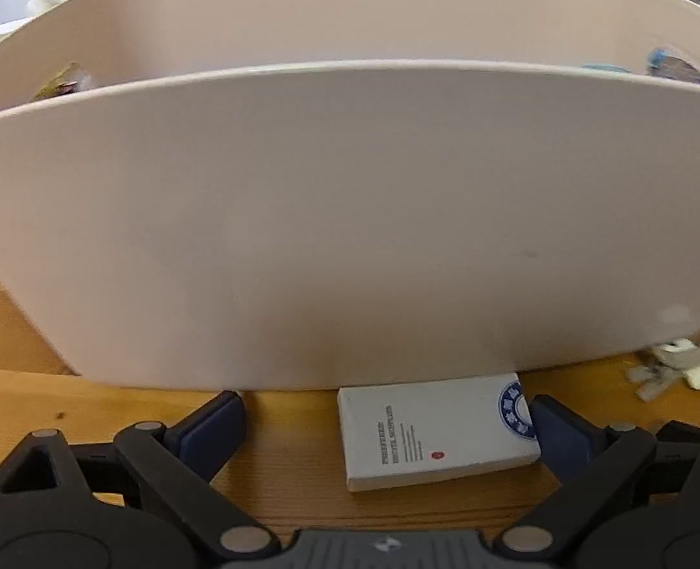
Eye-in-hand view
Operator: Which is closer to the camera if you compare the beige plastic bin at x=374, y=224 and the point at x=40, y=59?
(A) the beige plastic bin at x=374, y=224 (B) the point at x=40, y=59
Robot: A
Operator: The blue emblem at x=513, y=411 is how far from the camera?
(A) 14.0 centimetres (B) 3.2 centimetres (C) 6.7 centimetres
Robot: A
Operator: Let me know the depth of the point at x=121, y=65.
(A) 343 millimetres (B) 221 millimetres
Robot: B
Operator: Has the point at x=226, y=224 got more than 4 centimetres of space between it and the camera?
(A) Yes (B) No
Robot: A
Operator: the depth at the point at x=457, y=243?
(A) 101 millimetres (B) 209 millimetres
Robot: A
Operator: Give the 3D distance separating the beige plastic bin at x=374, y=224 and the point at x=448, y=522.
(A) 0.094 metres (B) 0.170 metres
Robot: A
